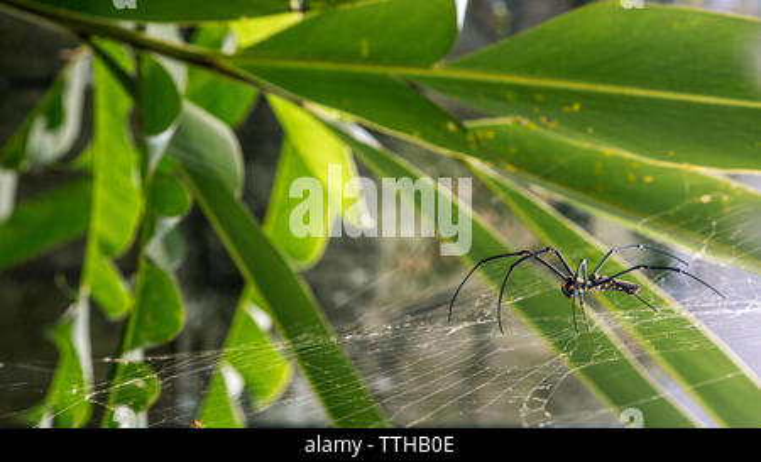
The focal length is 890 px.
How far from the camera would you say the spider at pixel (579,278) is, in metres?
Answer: Approximately 0.467 m
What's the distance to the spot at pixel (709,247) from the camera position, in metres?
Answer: Approximately 0.463 m
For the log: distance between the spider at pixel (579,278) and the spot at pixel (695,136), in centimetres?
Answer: Approximately 10.5 cm
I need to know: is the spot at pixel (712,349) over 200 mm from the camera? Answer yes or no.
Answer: Yes
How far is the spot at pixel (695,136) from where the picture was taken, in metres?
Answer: Approximately 0.487 m
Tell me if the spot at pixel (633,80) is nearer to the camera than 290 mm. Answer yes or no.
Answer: No
